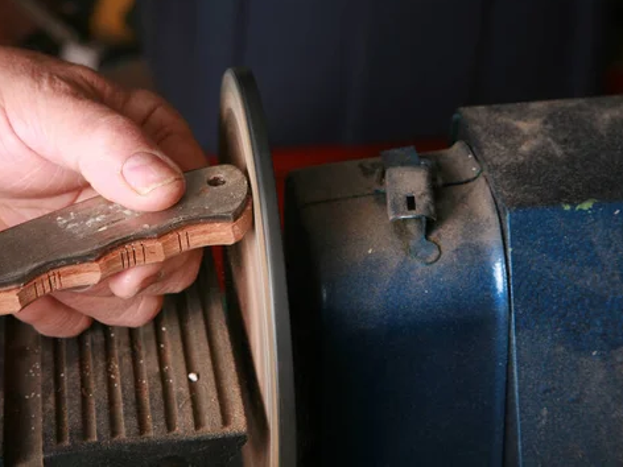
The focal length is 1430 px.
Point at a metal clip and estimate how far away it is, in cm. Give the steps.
Position in the image: (411, 201)
Opposite edges: (399, 148), (424, 263)
Size in the image = √((424 − 399)² + (263 − 148)²) = 118 px
Actual size ≈ 3.9 cm
Distance = focal length × actual size ÷ size in the image = 1430 × 3.9 ÷ 118 = 47.3 cm
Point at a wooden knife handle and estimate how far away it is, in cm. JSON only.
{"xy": [81, 247], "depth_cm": 45.7}
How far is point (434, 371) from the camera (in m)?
0.47
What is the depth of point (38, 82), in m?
0.52
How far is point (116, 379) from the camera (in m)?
0.50
